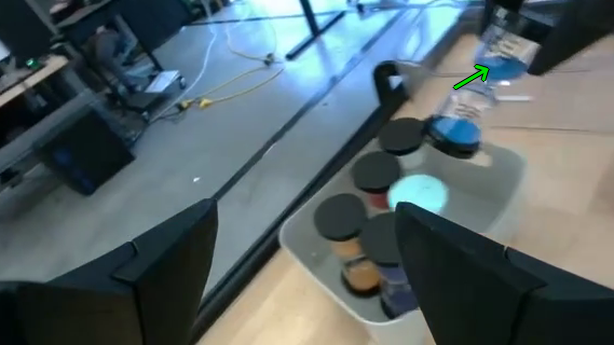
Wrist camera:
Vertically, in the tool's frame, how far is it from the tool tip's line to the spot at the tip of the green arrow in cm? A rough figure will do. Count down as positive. -3
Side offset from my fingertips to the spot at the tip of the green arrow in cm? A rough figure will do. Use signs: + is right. +13
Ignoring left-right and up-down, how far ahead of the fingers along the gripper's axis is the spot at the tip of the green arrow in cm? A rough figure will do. 14
